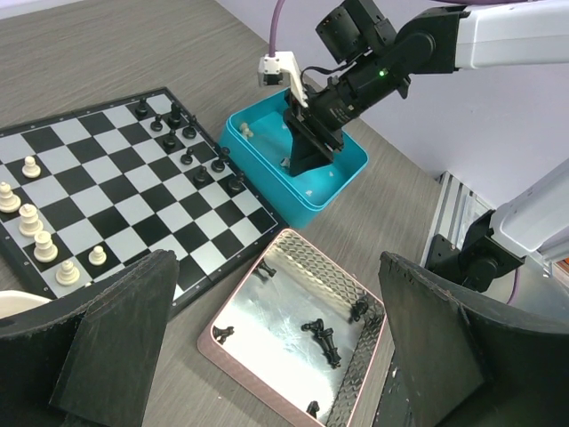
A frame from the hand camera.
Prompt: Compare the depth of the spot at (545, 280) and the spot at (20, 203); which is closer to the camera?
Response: Pretty sure it's the spot at (20, 203).

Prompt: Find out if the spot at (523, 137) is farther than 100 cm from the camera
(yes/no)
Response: no

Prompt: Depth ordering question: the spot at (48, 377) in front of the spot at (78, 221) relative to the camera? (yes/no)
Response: yes

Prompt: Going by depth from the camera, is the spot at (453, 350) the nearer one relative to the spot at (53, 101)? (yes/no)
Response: yes

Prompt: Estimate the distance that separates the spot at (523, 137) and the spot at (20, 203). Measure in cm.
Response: About 82.0 cm apart.

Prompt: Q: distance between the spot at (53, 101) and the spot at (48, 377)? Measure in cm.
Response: ~48.3 cm

